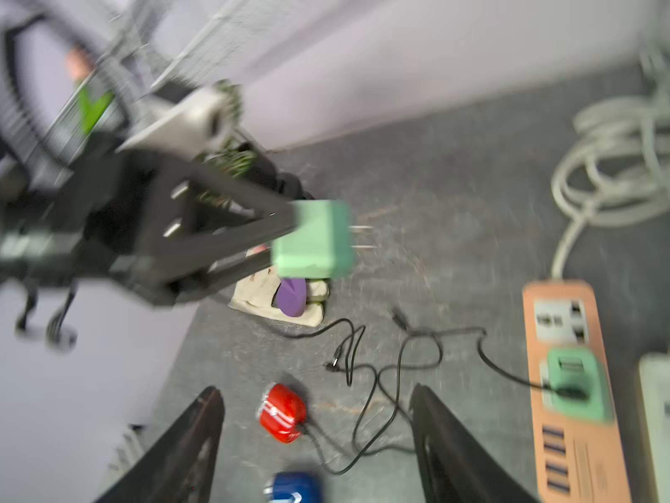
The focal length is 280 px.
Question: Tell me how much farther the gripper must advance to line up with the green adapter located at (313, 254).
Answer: Approx. 0.067 meters

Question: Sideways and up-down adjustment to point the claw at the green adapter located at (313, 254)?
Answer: Left: 0.001 meters, up: 0.018 meters

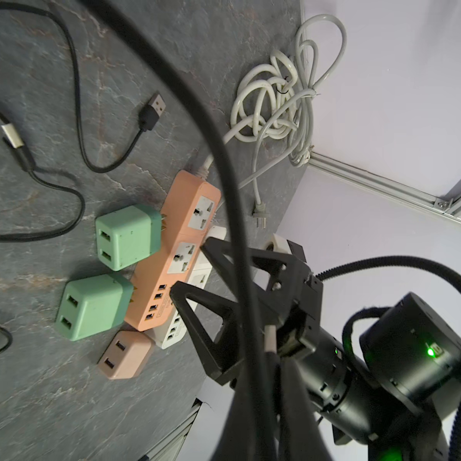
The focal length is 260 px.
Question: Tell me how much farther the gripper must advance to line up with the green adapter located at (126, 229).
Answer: Approx. 0.122 meters

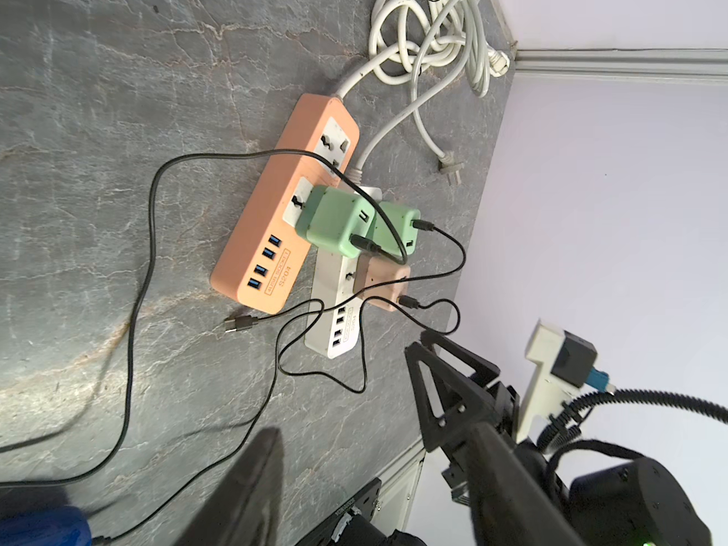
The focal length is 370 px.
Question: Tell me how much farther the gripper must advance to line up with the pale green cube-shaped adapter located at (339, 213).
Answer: Approx. 0.183 meters

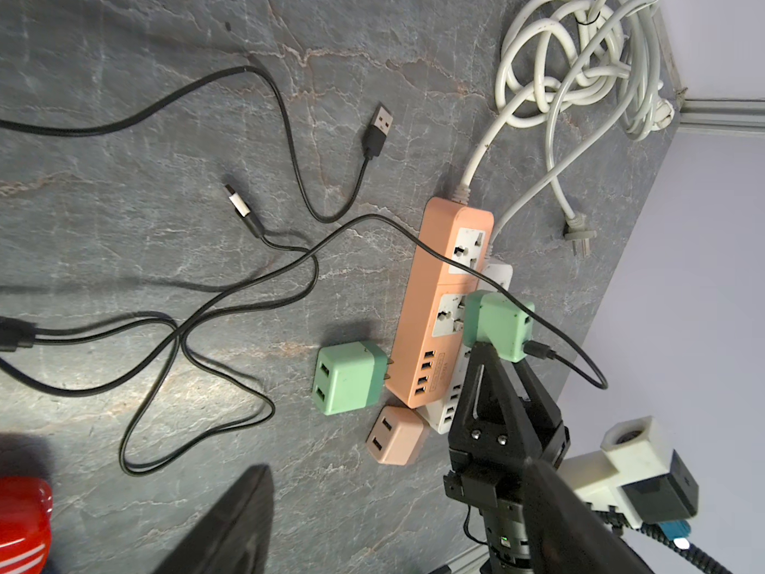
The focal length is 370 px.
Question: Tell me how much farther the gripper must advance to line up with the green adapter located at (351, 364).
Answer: Approx. 0.138 meters

